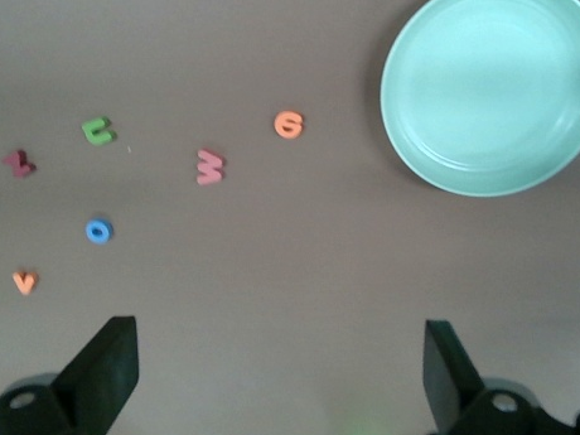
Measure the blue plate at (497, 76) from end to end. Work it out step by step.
True span ≈ 19.8 cm
Edge pixels: (411, 168), (578, 1)
Span in pixels = sqrt((578 - 411)^2 + (168 - 1)^2) = 236 px
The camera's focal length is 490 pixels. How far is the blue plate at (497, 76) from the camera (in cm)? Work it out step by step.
Distance from the camera = focal length * true span / span in pixels = 490 * 19.8 / 236 = 41.1 cm
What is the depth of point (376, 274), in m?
0.525
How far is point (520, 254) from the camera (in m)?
0.511
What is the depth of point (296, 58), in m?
0.449
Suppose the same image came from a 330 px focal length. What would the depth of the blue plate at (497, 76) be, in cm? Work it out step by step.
Distance from the camera = focal length * true span / span in pixels = 330 * 19.8 / 236 = 27.7 cm
